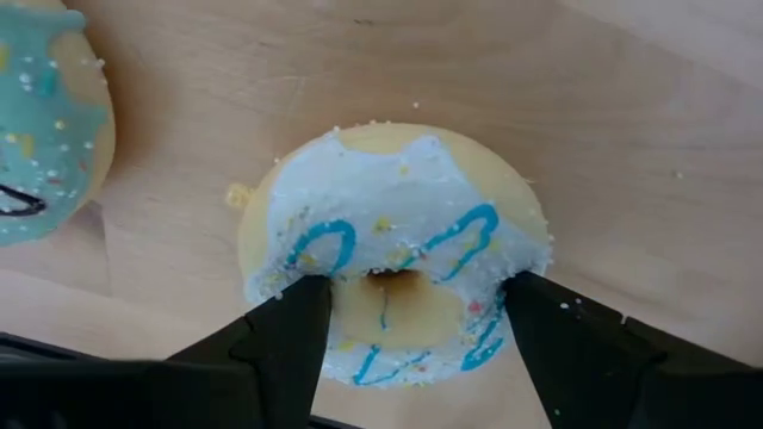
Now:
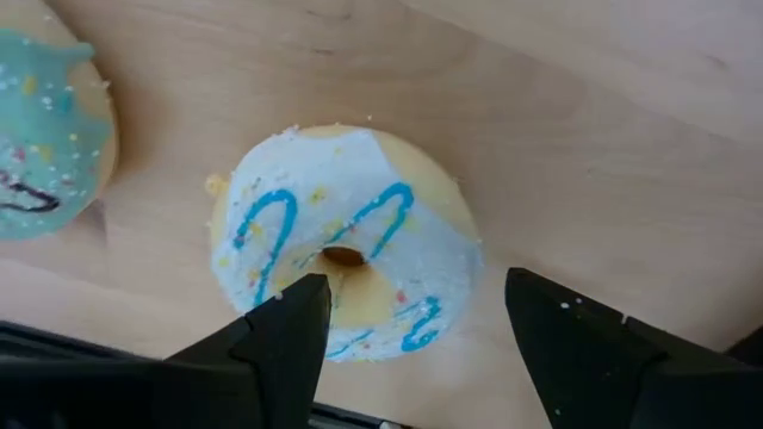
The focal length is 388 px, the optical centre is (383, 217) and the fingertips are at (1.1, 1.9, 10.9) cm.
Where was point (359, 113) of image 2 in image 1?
[406, 101]
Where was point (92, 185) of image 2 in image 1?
[84, 184]
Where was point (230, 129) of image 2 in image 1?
[247, 118]
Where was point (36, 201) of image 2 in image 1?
[16, 203]
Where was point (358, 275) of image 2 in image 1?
[412, 295]
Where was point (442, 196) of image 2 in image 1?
[527, 207]
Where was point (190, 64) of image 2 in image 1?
[201, 38]
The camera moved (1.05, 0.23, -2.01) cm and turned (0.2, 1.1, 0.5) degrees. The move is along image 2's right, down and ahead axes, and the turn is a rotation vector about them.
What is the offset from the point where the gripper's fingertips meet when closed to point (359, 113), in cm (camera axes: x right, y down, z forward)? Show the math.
In image 1: (406, 101)
Lens distortion: small
Without the rotation = (406, 101) rotated by (-0.2, -1.1, -0.5) degrees = (398, 102)
Disparity in x = 398 - 359 = 39 px
Pixels from centre = 398 - 383 = 15 px
Depth = (focal length · move right - pixels from centre · move ahead) / disparity = (388 · 1.05 - 15 · (-2.01)) / 39 = (407.4 - (-30.15)) / 39 = 437.55 / 39 = 11.2 cm
Right of the camera = (x - centre x) · depth / focal length = (359 - 383) · 11.2 / 388 = -0.7 cm
Down from the camera = (y - centre y) · depth / focal length = (113 - 217) · 11.2 / 388 = -3.0 cm
From the fingertips = (right, down, depth) - fingertips = (-0.7, -3.0, 11.2) - (1.1, 1.9, 10.9) = (-1.8, -4.9, 0.3) cm
Would the fingertips close on that exact spot? no
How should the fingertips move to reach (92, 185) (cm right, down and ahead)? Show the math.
In image 1: (84, 184)
Lens distortion: small
Without the rotation = (84, 184) rotated by (-0.2, -1.1, -0.5) degrees = (72, 188)
Disparity in x = 72 - 92 = -20 px
Pixels from centre = 72 - 383 = -311 px
Depth = (focal length · move right - pixels from centre · move ahead) / disparity = (388 · 1.05 - (-311) · (-2.01)) / (-20) = (407.4 - 625.11) / (-20) = -217.71 / (-20) = 10.9 cm
Right of the camera = (x - centre x) · depth / focal length = (92 - 383) · 10.9 / 388 = -8.2 cm
Down from the camera = (y - centre y) · depth / focal length = (185 - 217) · 10.9 / 388 = -0.9 cm
From the fingertips = (right, down, depth) - fingertips = (-8.2, -0.9, 10.9) - (1.1, 1.9, 10.9) = (-9.3, -2.8, 0.0) cm
Would the fingertips close on that exact spot? no
